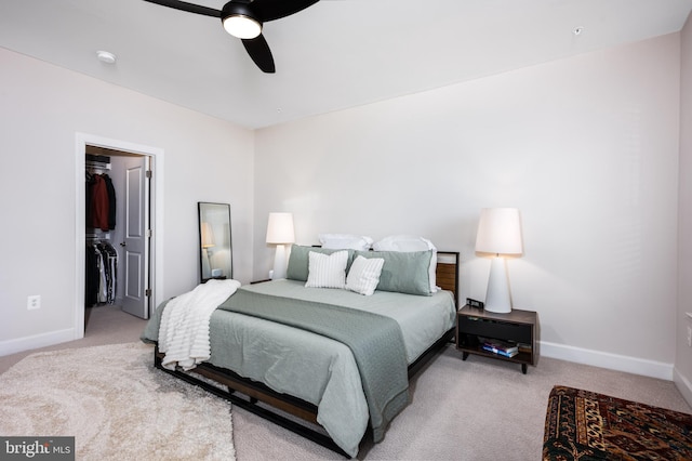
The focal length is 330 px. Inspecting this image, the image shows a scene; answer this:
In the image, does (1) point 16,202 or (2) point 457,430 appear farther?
(1) point 16,202

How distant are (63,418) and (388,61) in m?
3.62

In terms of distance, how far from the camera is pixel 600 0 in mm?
2246

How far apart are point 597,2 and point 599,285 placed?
217 cm

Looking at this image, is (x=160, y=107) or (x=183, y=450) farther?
(x=160, y=107)

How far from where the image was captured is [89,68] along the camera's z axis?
11.1 ft

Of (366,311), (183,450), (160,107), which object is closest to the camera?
(183,450)

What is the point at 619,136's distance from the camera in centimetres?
281

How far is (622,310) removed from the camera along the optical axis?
2.80 metres

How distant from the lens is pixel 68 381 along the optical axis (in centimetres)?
253

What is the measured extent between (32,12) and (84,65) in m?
0.86

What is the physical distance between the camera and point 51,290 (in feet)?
11.0

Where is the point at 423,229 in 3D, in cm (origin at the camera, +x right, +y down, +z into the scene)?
(87, -1, 373)

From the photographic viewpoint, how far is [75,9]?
8.00ft

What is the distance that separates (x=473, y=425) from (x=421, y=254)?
147 cm

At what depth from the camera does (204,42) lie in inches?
111

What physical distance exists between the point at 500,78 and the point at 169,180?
13.2ft

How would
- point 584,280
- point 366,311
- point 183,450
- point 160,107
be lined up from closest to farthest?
point 183,450 < point 366,311 < point 584,280 < point 160,107

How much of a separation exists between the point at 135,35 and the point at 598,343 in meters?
4.70

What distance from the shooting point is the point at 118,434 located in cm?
191

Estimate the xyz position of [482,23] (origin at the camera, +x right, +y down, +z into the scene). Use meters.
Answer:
(1.03, -1.56, 2.52)

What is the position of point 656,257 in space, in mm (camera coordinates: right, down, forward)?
(2487, 212, 2670)
